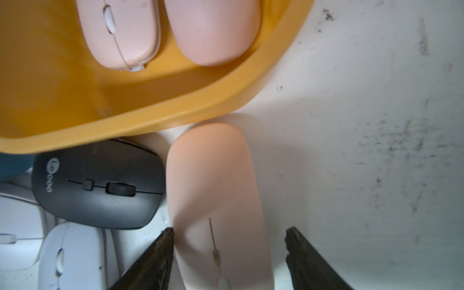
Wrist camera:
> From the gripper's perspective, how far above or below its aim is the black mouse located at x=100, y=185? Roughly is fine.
Up 2 centimeters.
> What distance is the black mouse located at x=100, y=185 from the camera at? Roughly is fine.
10 centimeters.
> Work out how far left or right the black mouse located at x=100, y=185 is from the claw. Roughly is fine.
Left 8 centimeters.
